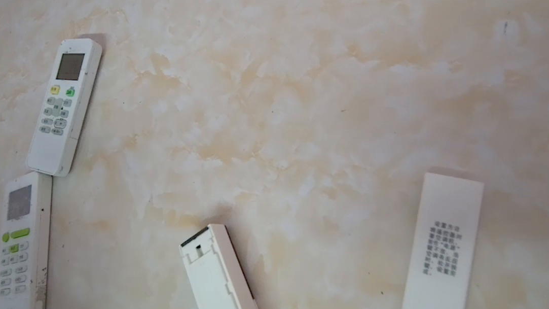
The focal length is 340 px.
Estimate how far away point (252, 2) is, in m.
0.280
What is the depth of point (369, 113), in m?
0.218
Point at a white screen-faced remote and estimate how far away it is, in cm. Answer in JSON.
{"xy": [77, 59], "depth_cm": 34.2}
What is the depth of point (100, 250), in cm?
29.6
